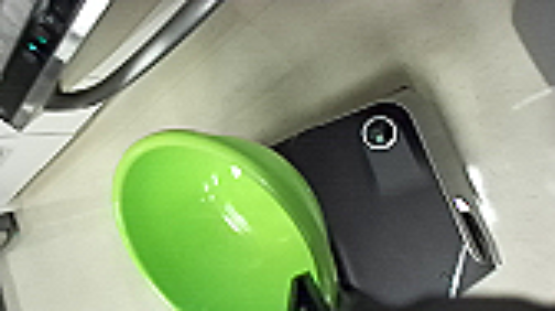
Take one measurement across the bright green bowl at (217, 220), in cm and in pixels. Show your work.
True span ≈ 11.2 cm
Edge pixels: (117, 220), (322, 220)
Apparent span = 322 − 117 = 205 px
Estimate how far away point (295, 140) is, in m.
0.581
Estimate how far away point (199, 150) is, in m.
0.154
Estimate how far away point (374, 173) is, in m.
0.497
